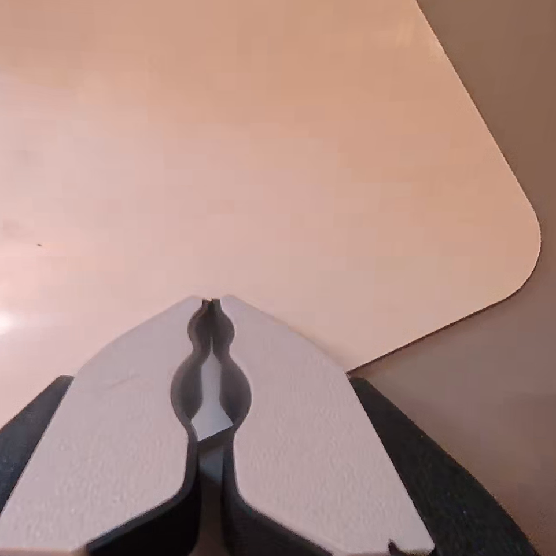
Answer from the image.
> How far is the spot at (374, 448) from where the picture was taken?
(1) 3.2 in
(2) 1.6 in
1
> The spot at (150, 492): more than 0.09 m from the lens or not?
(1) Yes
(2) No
2
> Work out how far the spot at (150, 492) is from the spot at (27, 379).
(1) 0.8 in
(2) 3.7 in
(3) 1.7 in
2
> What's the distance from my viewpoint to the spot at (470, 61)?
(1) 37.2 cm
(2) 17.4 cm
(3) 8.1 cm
2
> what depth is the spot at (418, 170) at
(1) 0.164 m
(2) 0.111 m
1
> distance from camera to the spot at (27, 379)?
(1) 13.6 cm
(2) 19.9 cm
1
